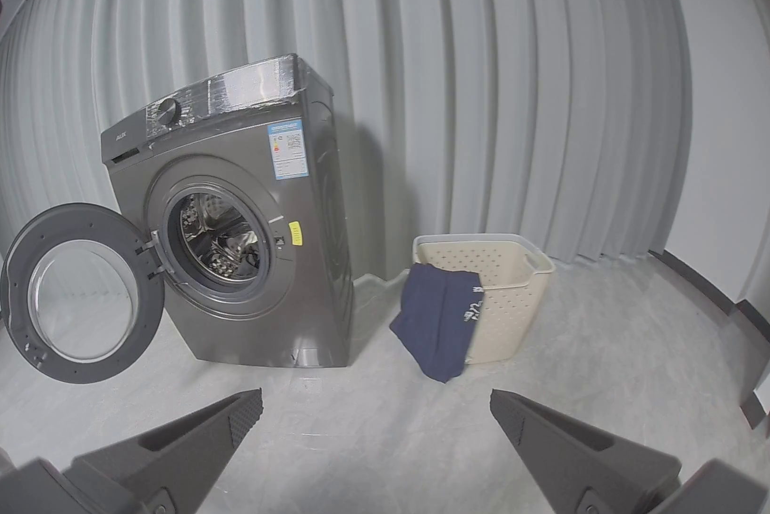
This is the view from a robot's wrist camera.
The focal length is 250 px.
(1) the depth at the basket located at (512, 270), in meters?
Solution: Around 0.792 m.
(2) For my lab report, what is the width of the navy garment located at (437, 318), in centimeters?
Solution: Around 19.8 cm.
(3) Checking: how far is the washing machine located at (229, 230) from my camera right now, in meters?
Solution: Around 0.850 m.
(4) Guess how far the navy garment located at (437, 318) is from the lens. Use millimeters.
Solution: Around 577 mm.
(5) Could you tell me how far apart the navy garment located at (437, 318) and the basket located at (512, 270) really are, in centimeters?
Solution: Around 41.8 cm.
